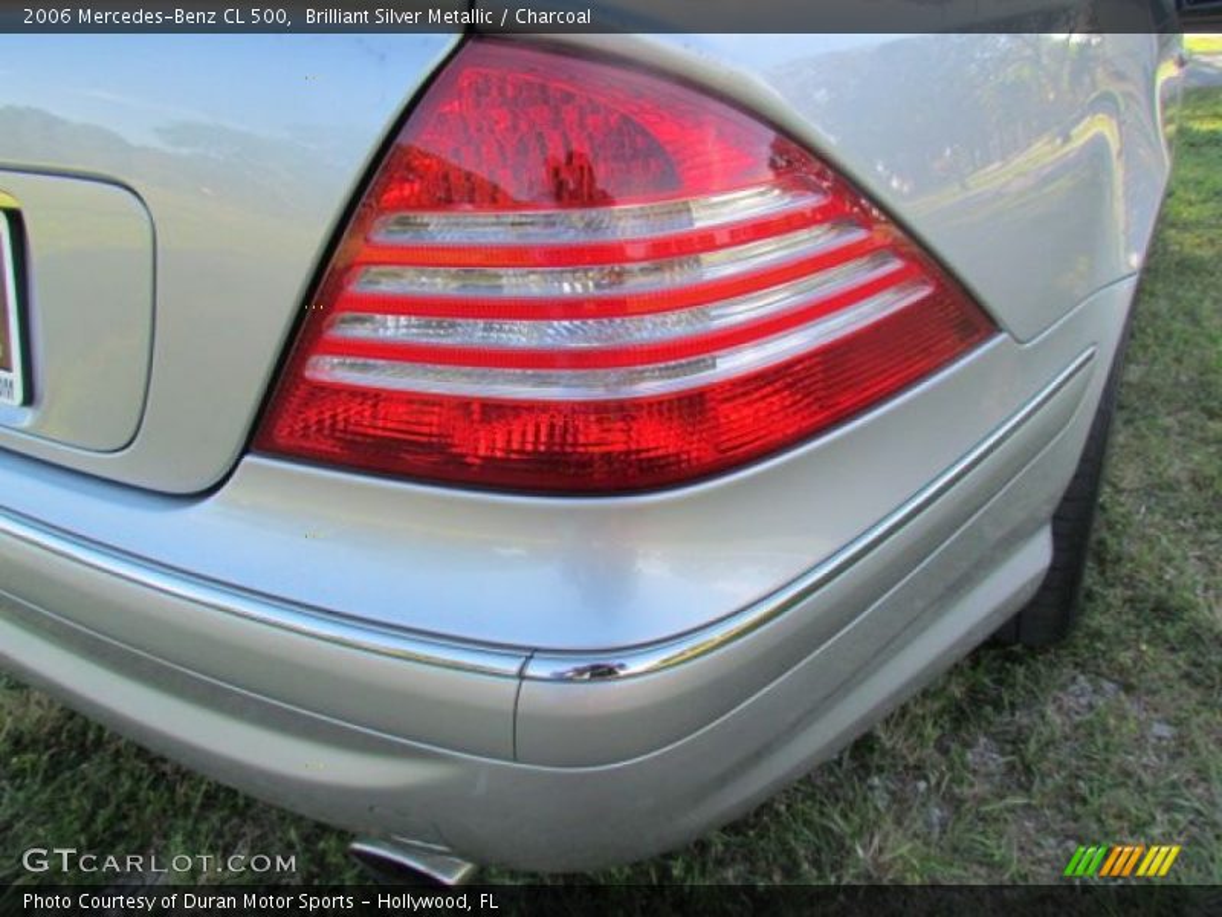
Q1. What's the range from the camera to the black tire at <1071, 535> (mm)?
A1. about 1513 mm

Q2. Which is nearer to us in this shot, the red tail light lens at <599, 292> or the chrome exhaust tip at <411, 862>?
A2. the red tail light lens

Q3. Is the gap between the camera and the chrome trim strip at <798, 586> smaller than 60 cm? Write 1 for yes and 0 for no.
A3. 0

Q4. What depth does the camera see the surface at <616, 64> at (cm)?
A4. about 90.2 cm

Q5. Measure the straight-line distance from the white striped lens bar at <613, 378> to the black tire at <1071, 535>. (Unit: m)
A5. about 0.757 m

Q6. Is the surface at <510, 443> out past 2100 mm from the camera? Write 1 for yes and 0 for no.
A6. 0

